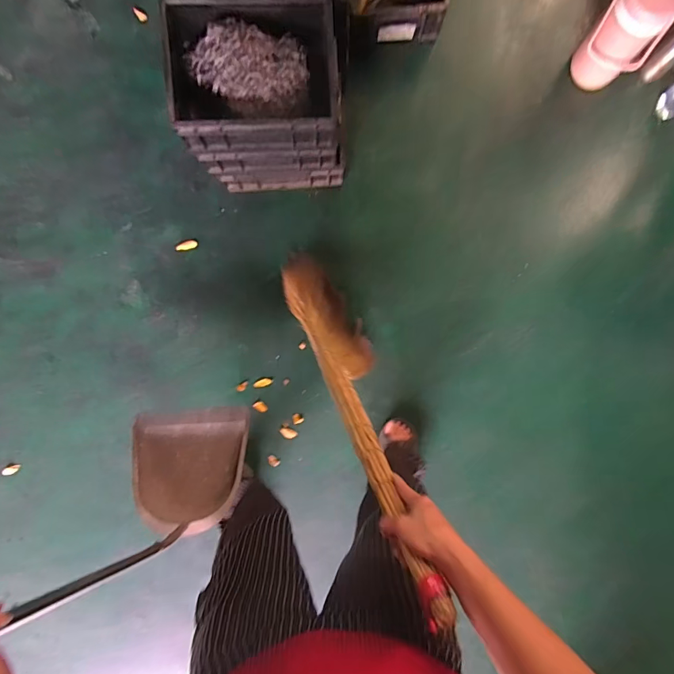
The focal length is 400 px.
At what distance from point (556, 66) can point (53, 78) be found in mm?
1435

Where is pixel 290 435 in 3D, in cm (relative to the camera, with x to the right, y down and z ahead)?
(-13.9, 30.4, 116.5)

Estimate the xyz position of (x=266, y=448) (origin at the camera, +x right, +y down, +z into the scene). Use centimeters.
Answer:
(-21.1, 34.2, 116.4)

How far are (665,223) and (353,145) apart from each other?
37.23 inches

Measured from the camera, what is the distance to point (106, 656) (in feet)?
3.856

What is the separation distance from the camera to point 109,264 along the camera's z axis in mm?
1213

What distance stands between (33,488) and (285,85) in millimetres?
1335

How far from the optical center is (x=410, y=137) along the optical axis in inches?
45.61

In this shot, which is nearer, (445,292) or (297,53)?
(297,53)

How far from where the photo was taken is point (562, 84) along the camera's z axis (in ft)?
4.010

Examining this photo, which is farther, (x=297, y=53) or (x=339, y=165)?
(x=339, y=165)

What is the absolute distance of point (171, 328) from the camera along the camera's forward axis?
1194 mm

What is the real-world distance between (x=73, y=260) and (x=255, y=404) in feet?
2.270

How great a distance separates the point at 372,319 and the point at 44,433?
1040 mm

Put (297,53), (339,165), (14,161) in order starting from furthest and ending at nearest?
(14,161)
(339,165)
(297,53)

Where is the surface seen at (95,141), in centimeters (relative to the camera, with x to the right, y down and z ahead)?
(-69.7, -55.2, 123.0)

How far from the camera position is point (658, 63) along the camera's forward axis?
1126 mm

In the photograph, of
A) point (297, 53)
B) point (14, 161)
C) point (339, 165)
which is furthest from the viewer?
point (14, 161)

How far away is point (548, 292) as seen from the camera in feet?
3.886

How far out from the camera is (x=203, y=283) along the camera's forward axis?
1.191 meters

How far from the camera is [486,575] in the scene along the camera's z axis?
1.181ft

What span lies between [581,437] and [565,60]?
45.08 inches
